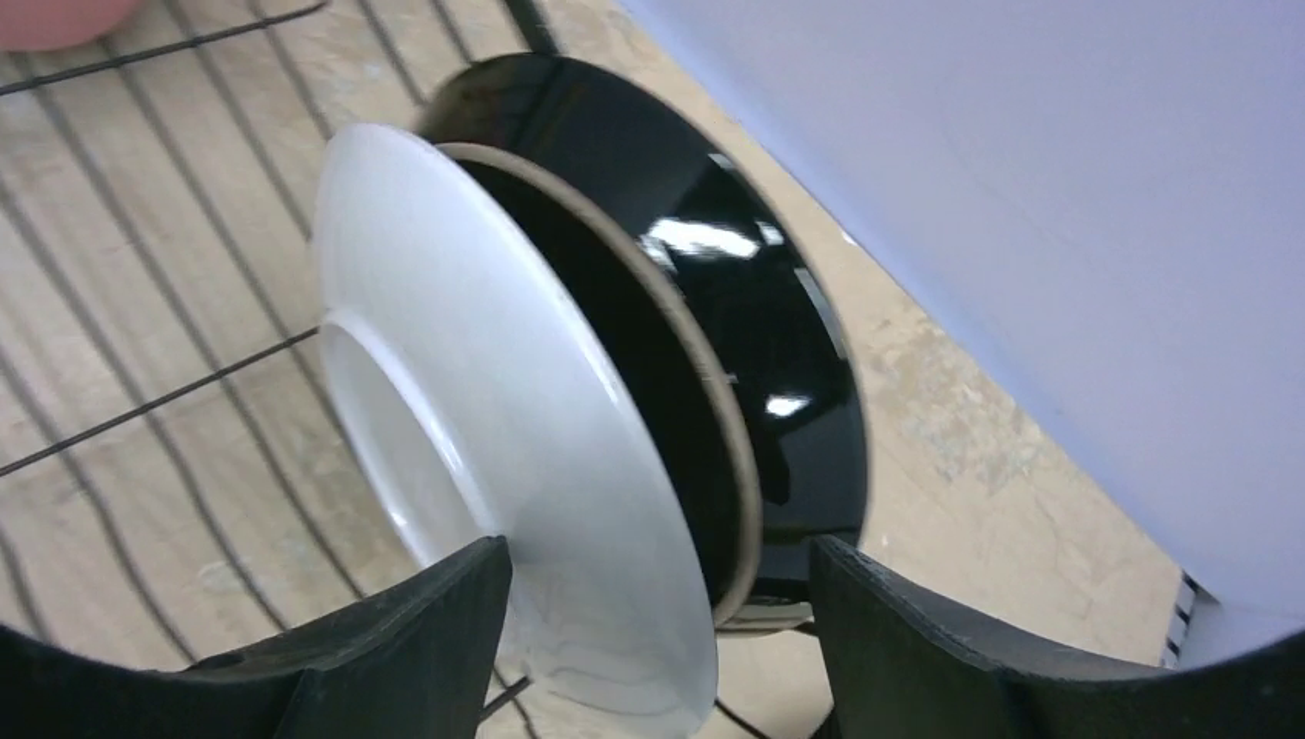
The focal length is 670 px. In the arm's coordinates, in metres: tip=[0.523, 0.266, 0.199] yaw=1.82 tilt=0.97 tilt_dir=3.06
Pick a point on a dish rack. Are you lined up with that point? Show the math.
Dish rack: pixel (170, 427)
Spot straight below the gripper: (653, 542)
Error right in the picture ≈ -0.122 m
Error up in the picture ≈ 0.035 m
Picture right, in the arm's axes = (cos(yaw), sin(yaw)) = (cos(1.82), sin(1.82)) = (-0.247, 0.969)
Picture up, in the arm's axes = (-sin(yaw), cos(yaw)) = (-0.969, -0.247)
Move = error right · picture right + error up · picture up = -0.122 · (-0.247, 0.969) + 0.035 · (-0.969, -0.247) = (-0.004, -0.127) m
Goal = tip + move = (0.523, 0.266) + (-0.004, -0.127) = (0.519, 0.139) m
Length of the move = √((-0.004)² + (-0.127)²) = 0.127 m
Lined up (within 0.02 m)? 0.127 ≥ 0.02, so no
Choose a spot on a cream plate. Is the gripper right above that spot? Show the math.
Cream plate: pixel (500, 439)
Spot straight below the gripper: (653, 542)
Error right in the picture ≈ -0.035 m
Error up in the picture ≈ 0.022 m
Picture right, in the arm's axes = (cos(yaw), sin(yaw)) = (cos(1.82), sin(1.82)) = (-0.247, 0.969)
Picture up, in the arm's axes = (-sin(yaw), cos(yaw)) = (-0.969, -0.247)
Move = error right · picture right + error up · picture up = -0.035 · (-0.247, 0.969) + 0.022 · (-0.969, -0.247) = (-0.013, -0.039) m
Goal = tip + move = (0.523, 0.266) + (-0.013, -0.039) = (0.510, 0.227) m
Length of the move = √((-0.013)² + (-0.039)²) = 0.041 m
Lined up (within 0.02 m)? 0.041 ≥ 0.02, so no
